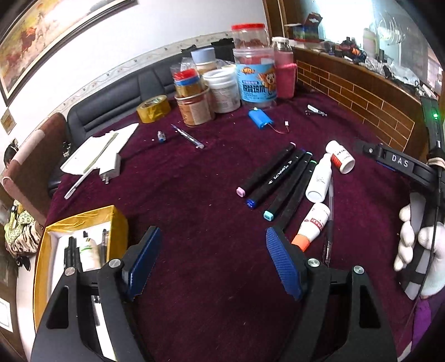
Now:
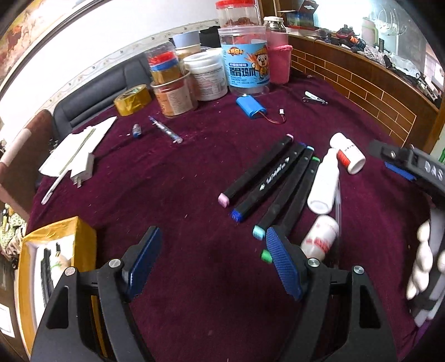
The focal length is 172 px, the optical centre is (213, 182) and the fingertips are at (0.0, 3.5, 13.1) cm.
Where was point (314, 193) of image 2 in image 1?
[311, 186]
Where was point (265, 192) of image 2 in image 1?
[272, 186]
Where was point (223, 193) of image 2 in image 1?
[240, 187]
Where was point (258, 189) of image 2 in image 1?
[267, 184]
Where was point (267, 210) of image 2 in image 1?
[274, 199]
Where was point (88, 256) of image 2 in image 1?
[122, 240]
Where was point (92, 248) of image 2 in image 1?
[124, 234]
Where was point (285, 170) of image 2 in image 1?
[288, 169]
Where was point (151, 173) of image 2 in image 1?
[177, 172]
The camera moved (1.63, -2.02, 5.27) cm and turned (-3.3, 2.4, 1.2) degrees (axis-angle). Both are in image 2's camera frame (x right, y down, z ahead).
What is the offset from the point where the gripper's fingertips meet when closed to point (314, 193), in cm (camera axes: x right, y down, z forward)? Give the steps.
In image 1: (311, 186)
Lens distortion: noticeable, but triangulation still works here
Corrected for the turn = (311, 186) rotated by (3.3, -2.4, -1.2) degrees = (302, 174)
Shift in y = 174 - 193 = -19 px
Pixels from centre = 174 - 182 = -8 px
Depth = (focal length · move down - pixels from centre · move ahead) / shift = (172 · (-2.02) - (-8) · 5.27) / (-19) = (-347.44 - (-42.16)) / (-19) = -305.28 / (-19) = 16.1 cm
Right of the camera ≈ 10.8 cm
Down from the camera ≈ 1.1 cm
Offset = (right, down, depth) - fingertips = (10.8, 1.1, 16.1) - (0.0, 3.5, 13.1) = (10.8, -2.4, 3.0) cm
Is that point where the fingertips would close? no
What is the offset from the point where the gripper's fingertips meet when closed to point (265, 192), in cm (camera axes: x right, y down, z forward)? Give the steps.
In image 1: (272, 186)
Lens distortion: small
Corrected for the turn = (272, 186) rotated by (3.3, -2.4, -1.2) degrees = (264, 175)
Shift in y = 175 - 192 = -17 px
Pixels from centre = 175 - 182 = -7 px
Depth = (focal length · move down - pixels from centre · move ahead) / shift = (172 · (-2.02) - (-7) · 5.27) / (-17) = (-347.44 - (-36.89)) / (-17) = -310.55 / (-17) = 18.3 cm
Right of the camera = (x - centre x) · depth / focal length = (265 - 213) · 18.3 / 172 = 5.5 cm
Down from the camera = (y - centre y) · depth / focal length = (192 - 182) · 18.3 / 172 = 1.1 cm
Offset = (right, down, depth) - fingertips = (5.5, 1.1, 18.3) - (0.0, 3.5, 13.1) = (5.5, -2.4, 5.2) cm
Is that point where the fingertips would close? no
